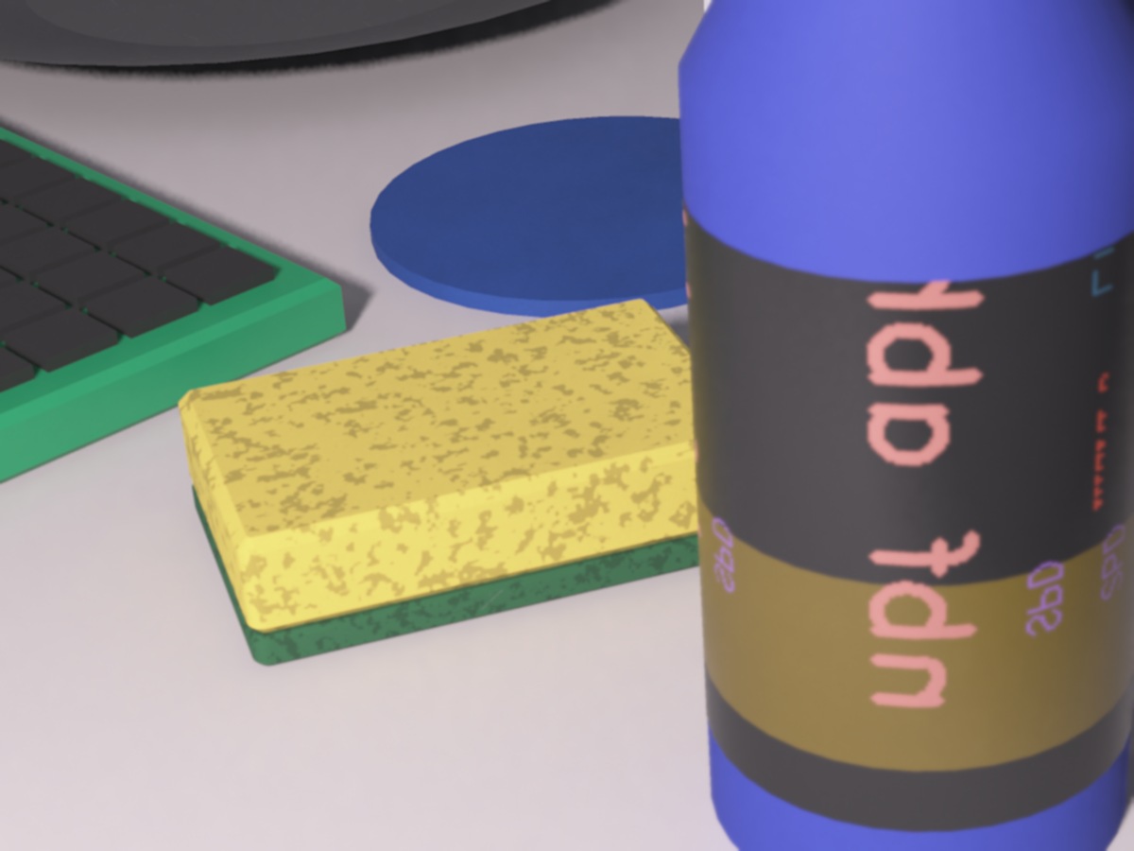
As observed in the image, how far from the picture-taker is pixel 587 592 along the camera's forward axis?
1.351ft

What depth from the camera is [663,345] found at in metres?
0.437

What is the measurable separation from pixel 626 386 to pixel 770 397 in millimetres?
121

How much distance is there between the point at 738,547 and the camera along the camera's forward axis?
1.054 feet

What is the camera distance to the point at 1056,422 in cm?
30.0

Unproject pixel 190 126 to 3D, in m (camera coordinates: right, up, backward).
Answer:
(-0.095, 0.076, -0.614)

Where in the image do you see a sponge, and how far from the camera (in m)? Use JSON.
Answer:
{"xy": [447, 478], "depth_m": 0.400}

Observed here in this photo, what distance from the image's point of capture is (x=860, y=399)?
297 millimetres

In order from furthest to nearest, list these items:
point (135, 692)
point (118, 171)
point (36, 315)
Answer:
1. point (118, 171)
2. point (36, 315)
3. point (135, 692)

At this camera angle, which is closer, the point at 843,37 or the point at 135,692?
the point at 843,37

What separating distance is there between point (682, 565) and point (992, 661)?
0.107 meters

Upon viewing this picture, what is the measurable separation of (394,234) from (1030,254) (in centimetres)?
26.8

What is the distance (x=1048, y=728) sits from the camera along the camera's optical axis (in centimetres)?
32.3

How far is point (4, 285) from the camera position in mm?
498

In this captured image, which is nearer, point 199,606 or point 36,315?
point 199,606

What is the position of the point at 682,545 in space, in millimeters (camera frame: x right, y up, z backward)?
(20, -20, -413)

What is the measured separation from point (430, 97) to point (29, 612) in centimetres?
24.0

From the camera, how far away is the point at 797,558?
313 millimetres
